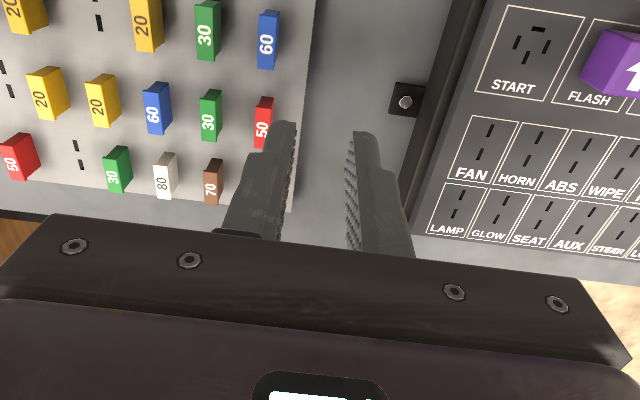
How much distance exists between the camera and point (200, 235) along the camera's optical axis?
0.251ft

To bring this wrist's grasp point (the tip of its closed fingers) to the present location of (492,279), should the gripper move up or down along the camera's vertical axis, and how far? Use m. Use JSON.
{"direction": "down", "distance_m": 0.039}

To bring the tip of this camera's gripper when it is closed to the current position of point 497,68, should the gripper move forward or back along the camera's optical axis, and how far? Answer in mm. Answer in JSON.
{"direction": "forward", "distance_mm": 56}

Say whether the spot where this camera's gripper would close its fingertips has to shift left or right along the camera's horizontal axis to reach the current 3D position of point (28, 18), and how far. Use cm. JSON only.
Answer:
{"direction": "left", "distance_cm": 17.1}

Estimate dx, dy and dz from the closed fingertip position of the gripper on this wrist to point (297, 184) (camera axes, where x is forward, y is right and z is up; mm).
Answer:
(167, -20, -9)

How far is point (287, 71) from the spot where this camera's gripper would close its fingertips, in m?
0.114

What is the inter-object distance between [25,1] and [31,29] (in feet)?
0.049

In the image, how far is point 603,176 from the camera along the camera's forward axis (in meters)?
0.258

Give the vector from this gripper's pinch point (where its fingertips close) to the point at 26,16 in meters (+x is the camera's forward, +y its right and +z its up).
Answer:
(0.059, -0.170, 0.083)

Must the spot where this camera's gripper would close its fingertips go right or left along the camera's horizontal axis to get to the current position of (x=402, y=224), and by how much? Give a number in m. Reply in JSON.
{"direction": "right", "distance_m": 0.023}

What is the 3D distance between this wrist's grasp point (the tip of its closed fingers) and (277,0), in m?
0.122

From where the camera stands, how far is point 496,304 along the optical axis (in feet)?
0.239

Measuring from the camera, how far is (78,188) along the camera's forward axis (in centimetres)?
34.0

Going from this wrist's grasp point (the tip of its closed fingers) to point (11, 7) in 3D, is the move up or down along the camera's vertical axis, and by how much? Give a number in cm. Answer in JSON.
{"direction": "up", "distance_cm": 8.6}

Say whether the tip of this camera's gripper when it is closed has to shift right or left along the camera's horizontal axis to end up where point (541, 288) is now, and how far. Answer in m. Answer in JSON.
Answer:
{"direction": "right", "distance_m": 0.045}

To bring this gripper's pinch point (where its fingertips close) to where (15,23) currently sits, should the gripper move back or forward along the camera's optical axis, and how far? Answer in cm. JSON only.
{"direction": "forward", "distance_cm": 5.9}

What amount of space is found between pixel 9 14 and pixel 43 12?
0.80 inches

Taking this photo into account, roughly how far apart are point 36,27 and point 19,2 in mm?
17

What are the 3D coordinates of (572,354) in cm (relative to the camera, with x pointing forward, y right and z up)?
(6.7, 4.4, -2.7)

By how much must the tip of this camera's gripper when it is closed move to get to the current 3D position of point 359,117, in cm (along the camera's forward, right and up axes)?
(12.9, 3.0, 4.0)
